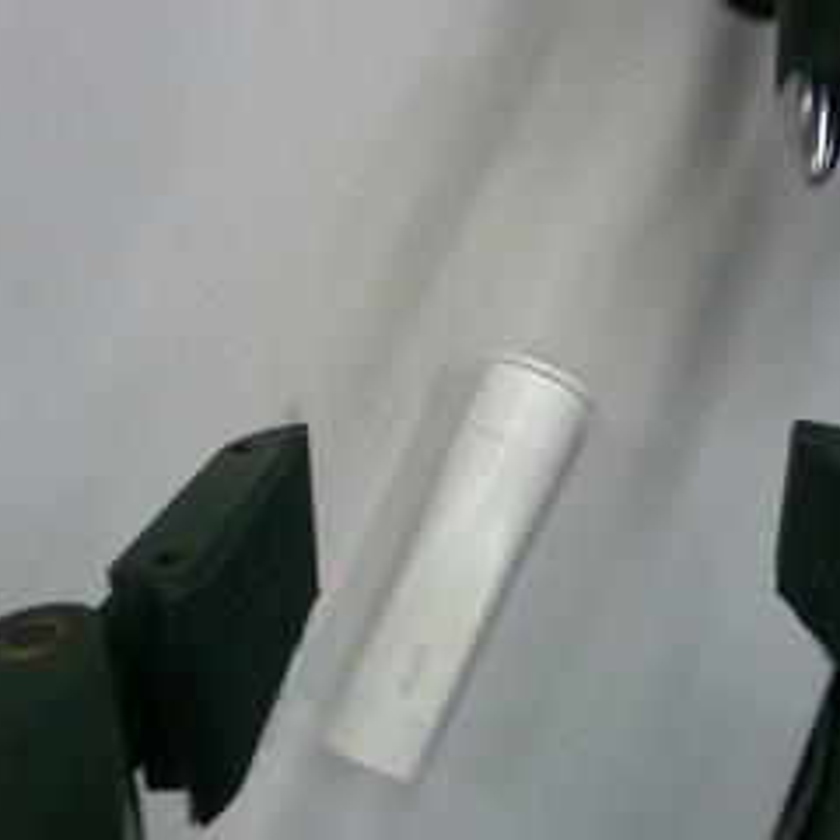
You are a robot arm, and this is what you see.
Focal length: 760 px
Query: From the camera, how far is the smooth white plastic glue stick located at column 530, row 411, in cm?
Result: Around 15.9 cm.
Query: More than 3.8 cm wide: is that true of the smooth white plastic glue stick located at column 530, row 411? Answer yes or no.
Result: No.
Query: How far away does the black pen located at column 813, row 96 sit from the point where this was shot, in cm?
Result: That's 10.9 cm.
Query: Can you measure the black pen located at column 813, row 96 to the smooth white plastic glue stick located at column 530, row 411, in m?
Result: ~0.077 m
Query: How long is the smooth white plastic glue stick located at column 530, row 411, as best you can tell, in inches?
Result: It's 3.4 in long.
